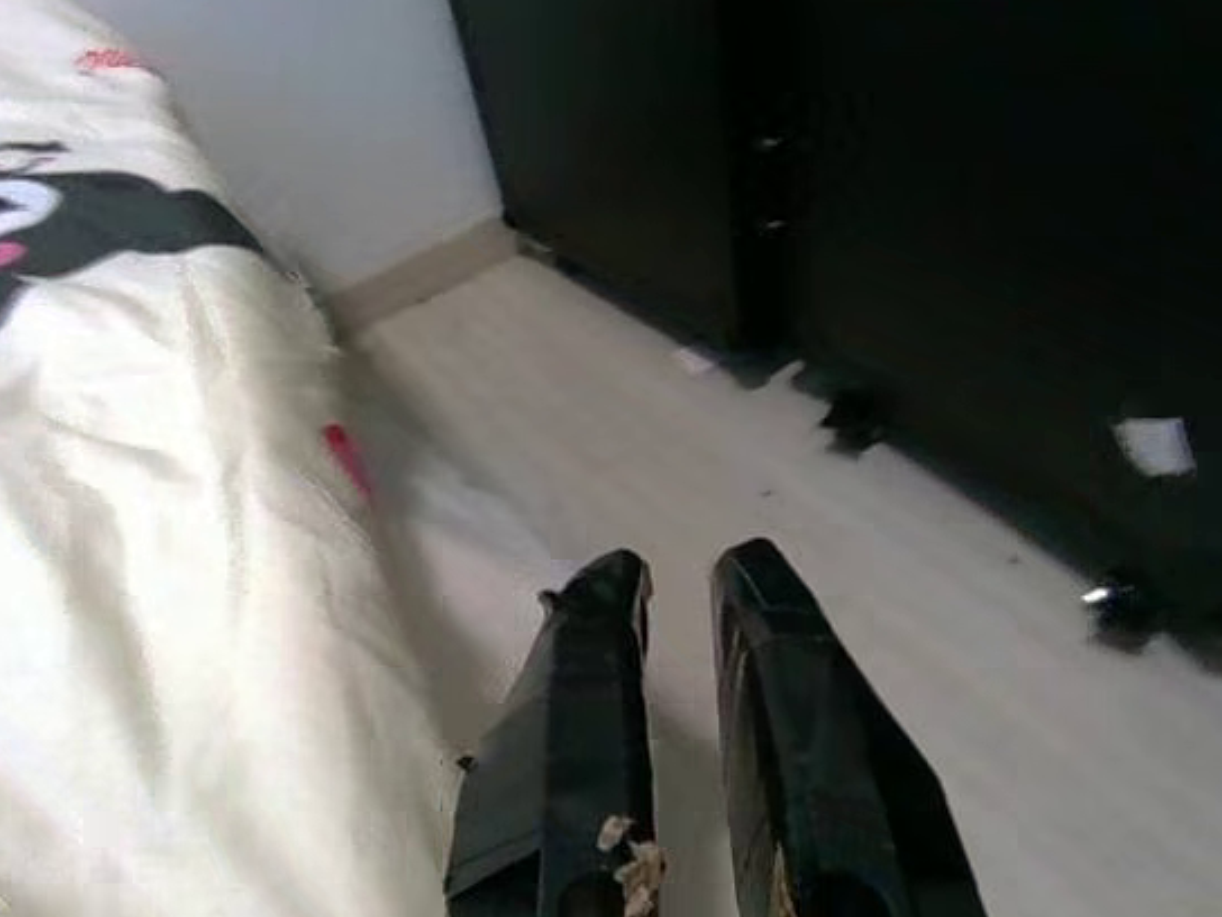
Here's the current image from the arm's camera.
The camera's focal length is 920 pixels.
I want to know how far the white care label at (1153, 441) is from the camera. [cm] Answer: 57.9 centimetres
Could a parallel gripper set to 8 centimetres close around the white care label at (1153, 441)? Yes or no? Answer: yes
